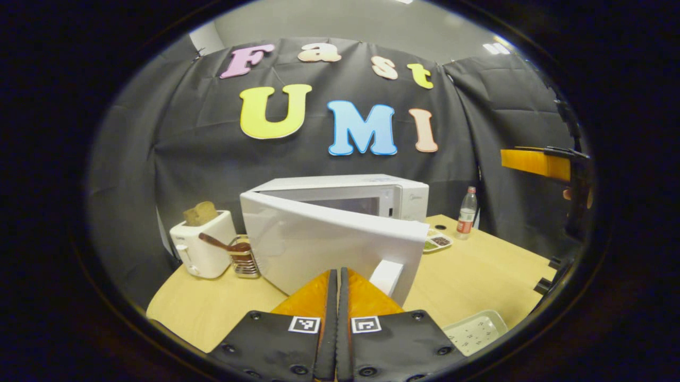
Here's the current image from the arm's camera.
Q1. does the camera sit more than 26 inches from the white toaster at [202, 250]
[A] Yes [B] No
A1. [B] No

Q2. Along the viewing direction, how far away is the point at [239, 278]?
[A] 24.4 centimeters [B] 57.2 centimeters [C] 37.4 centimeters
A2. [C] 37.4 centimeters

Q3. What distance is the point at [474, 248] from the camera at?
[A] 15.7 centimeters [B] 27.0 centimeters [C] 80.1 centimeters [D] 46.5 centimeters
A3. [D] 46.5 centimeters

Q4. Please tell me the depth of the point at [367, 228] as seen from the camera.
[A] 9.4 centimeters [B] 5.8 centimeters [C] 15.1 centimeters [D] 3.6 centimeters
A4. [C] 15.1 centimeters

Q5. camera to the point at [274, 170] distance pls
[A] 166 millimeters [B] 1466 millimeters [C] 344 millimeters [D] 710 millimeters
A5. [D] 710 millimeters

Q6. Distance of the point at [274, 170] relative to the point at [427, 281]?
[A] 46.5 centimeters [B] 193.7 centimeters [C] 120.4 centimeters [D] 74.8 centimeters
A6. [D] 74.8 centimeters

